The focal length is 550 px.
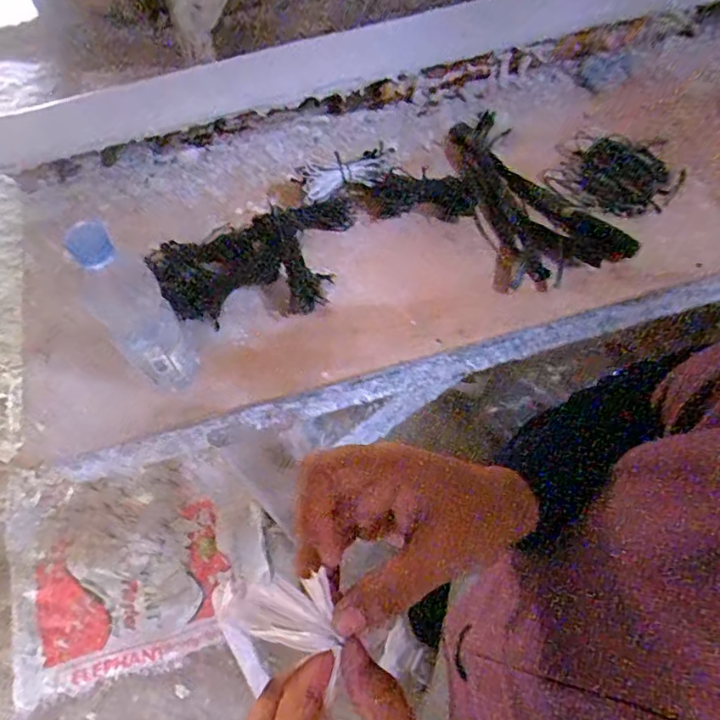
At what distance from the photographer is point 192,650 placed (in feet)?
3.942

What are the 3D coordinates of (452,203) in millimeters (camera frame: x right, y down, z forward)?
(123, -207, 725)

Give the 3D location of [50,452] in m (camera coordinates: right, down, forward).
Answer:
(-0.344, 0.103, 0.610)

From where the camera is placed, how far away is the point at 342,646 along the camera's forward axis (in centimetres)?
22.2

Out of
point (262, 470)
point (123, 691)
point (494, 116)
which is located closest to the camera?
point (262, 470)

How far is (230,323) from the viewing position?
664 millimetres

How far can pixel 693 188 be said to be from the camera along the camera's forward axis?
0.795m

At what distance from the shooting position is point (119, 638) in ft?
3.975

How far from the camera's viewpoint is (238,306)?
671 millimetres

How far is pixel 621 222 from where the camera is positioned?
0.715m

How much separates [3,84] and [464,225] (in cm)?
213.4

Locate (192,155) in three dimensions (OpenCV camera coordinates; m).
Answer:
(-0.245, -0.299, 0.802)

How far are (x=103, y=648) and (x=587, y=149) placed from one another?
136.0cm

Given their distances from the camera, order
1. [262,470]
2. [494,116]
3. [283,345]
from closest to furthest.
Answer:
[283,345], [262,470], [494,116]

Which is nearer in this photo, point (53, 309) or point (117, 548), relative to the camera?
point (53, 309)

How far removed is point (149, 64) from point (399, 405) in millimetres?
1670

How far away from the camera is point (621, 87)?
2.828 ft

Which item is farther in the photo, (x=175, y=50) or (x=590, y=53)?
(x=175, y=50)

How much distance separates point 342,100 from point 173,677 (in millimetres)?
1194

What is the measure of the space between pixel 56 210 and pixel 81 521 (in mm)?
845

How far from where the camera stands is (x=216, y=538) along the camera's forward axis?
4.298 feet

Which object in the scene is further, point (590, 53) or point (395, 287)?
point (590, 53)

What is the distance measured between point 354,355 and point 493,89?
516 mm
